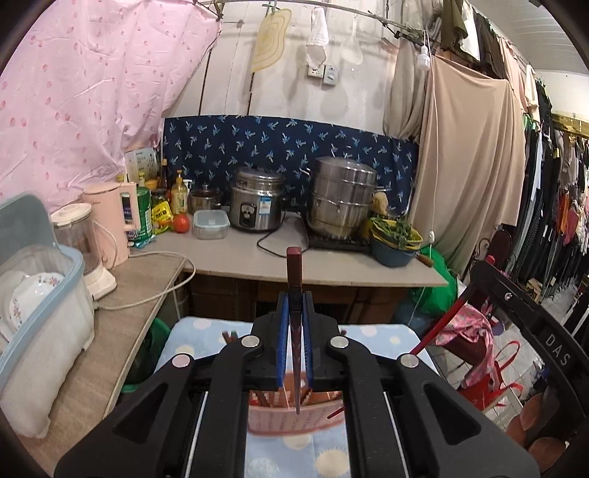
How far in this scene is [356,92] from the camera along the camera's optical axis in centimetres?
109.3

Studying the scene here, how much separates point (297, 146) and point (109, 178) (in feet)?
2.96

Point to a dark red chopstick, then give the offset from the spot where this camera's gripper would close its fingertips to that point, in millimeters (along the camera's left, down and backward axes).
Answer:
[295,287], offset (0, -11, 22)

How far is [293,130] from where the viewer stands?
1.06m

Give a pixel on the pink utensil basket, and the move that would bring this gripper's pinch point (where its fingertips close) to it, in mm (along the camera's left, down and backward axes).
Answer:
[295, 419], offset (0, 235, -128)

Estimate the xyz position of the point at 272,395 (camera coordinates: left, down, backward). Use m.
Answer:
(0.038, 0.260, -0.308)

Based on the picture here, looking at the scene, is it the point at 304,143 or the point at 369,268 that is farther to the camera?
the point at 304,143

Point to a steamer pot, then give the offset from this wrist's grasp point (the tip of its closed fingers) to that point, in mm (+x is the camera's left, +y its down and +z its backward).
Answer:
(342, 197), offset (-184, -194, -721)

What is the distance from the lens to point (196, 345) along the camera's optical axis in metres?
0.46

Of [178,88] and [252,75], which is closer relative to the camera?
[178,88]

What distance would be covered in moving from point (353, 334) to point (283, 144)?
932 mm

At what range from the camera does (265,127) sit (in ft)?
3.41

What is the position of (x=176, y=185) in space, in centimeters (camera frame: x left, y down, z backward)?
(56.3, -25.1, -95.1)

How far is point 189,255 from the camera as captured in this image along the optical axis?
2.417ft

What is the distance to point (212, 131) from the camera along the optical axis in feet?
3.37

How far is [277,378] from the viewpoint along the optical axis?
0.06m

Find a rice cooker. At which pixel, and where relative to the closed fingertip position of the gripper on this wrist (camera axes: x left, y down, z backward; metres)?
[258, 200], offset (0.151, -0.189, -0.779)

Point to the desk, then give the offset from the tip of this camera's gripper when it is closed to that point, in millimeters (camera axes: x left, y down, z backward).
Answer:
(191, 342), offset (246, 213, -329)

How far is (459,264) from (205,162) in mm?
1672

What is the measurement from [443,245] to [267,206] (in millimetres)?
1167

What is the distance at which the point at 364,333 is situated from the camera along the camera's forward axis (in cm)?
56.3

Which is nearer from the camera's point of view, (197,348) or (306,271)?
(197,348)
